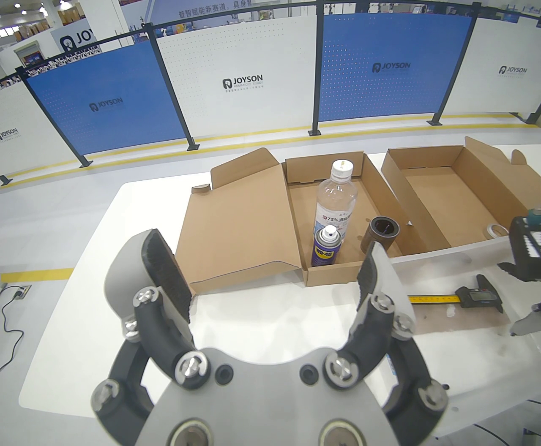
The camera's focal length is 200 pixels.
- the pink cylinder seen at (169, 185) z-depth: Pink cylinder not found.
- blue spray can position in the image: (325, 249)
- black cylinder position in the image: (380, 234)
